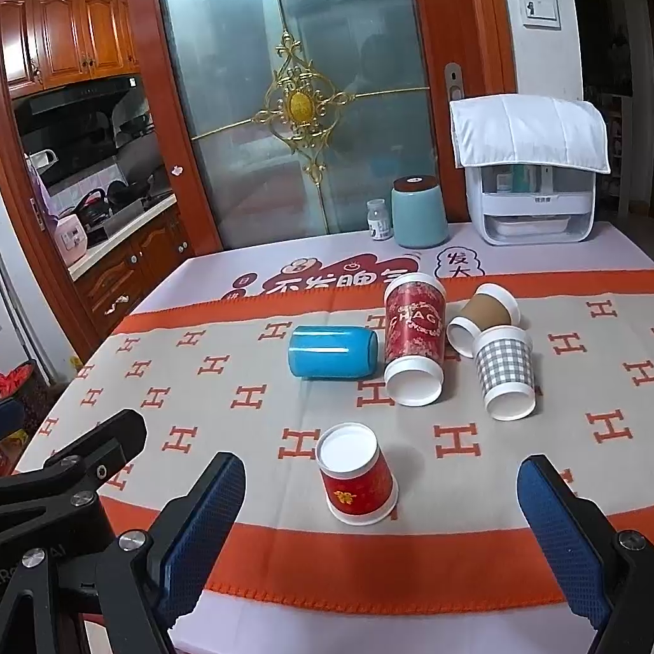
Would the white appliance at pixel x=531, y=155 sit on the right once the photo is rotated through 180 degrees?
no
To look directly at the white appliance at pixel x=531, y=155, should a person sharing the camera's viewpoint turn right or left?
right
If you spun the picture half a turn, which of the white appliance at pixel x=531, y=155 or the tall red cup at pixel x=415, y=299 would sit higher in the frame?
the tall red cup
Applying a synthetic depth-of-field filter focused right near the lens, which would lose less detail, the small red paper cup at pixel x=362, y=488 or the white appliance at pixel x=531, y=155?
the small red paper cup
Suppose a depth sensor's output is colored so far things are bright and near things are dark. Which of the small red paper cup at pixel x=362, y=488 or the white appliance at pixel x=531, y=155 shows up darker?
the small red paper cup
